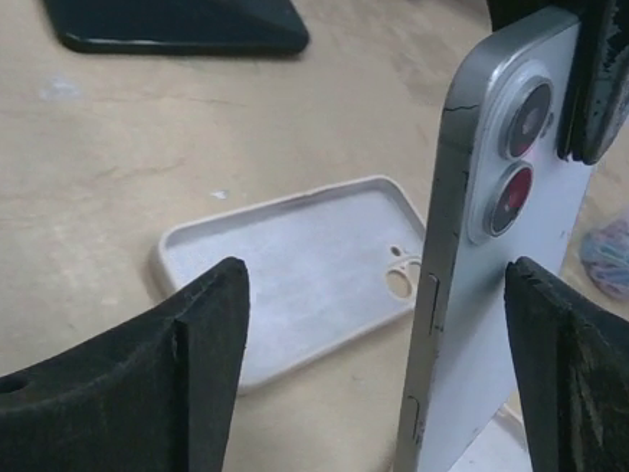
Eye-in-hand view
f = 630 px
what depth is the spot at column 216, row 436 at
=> About 0.125 m.
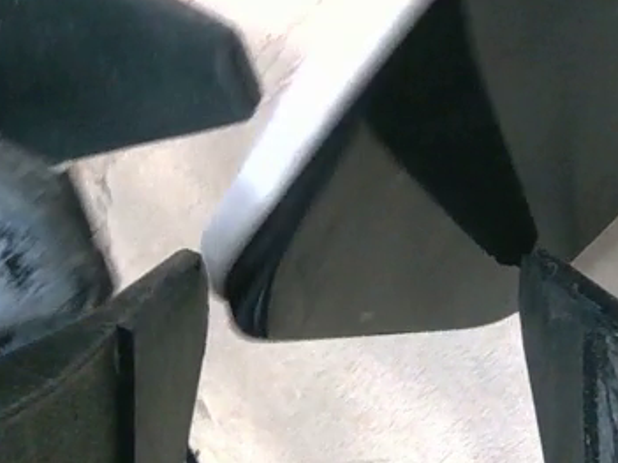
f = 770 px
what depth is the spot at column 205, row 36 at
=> About 0.114 m.
